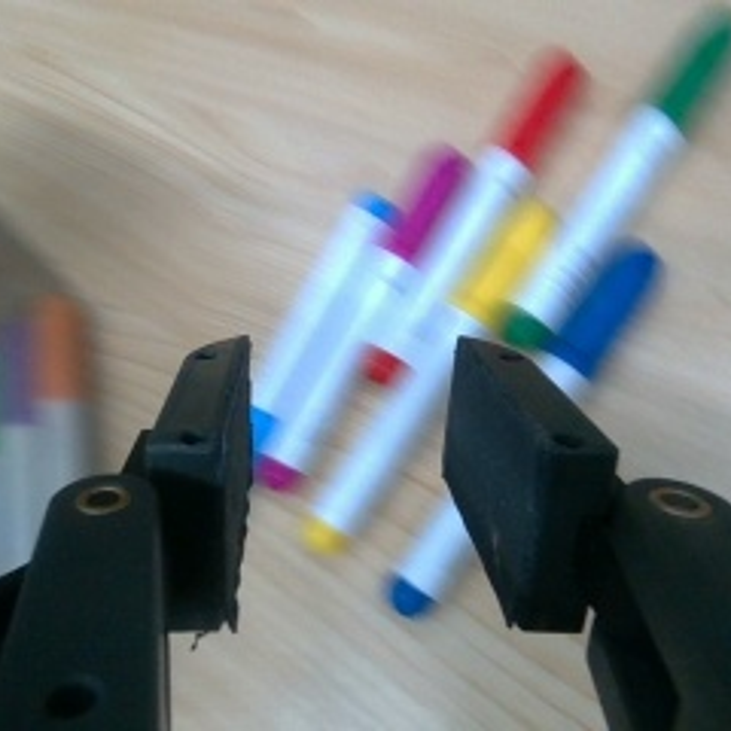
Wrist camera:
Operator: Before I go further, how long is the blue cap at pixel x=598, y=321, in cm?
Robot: 4.4 cm
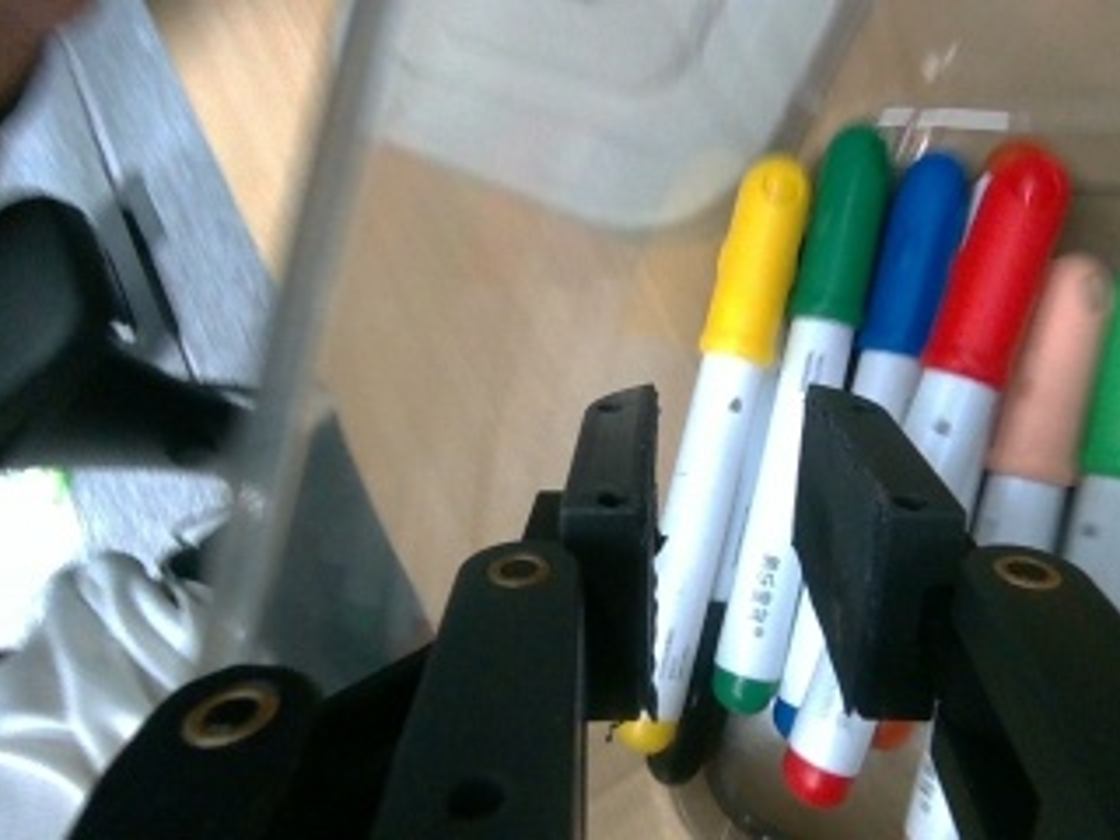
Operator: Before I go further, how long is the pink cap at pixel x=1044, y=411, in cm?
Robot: 4.6 cm
